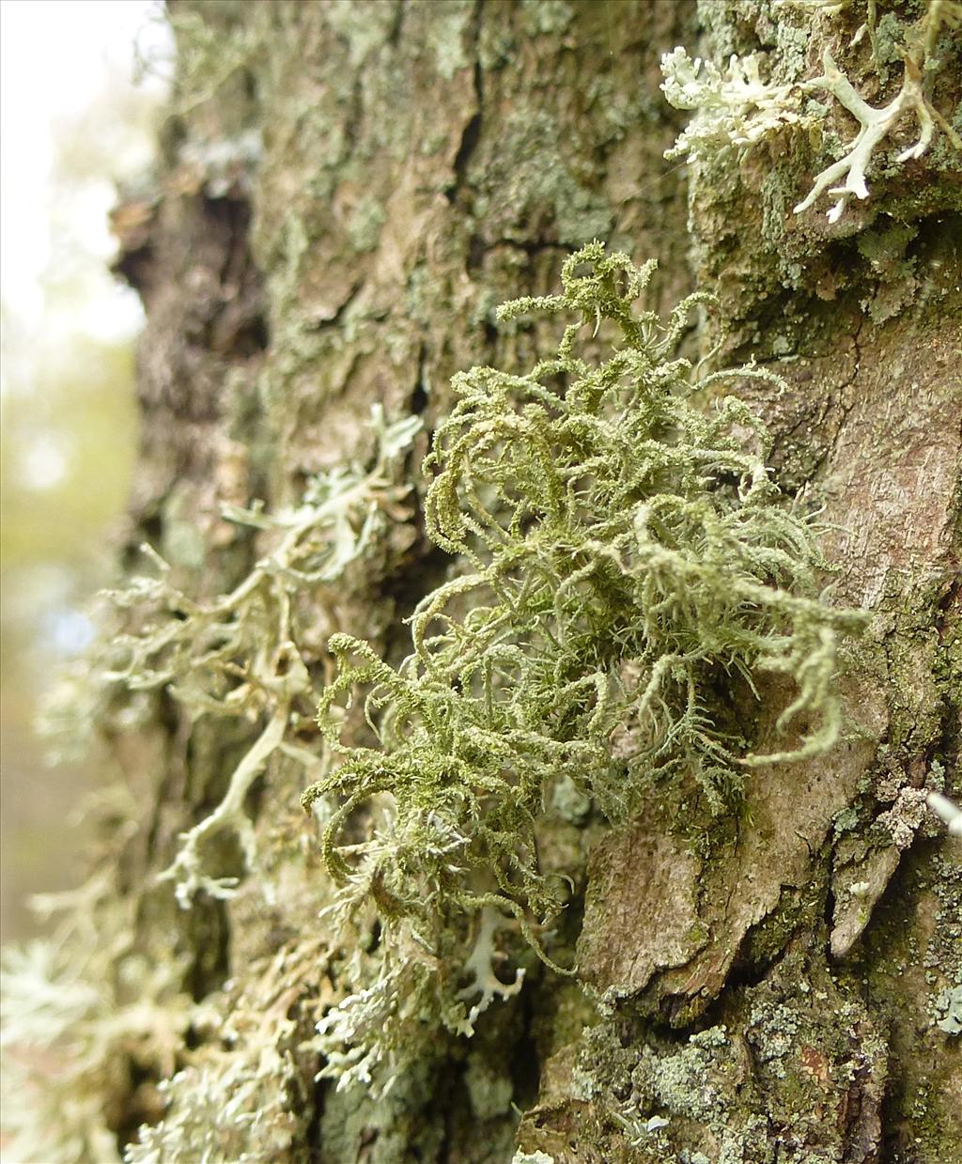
At full length, the pale gray lichen at (x=243, y=641) measures close to four centimetres.
The range from the camera to the pale gray lichen at (x=243, y=641) is eleven centimetres.
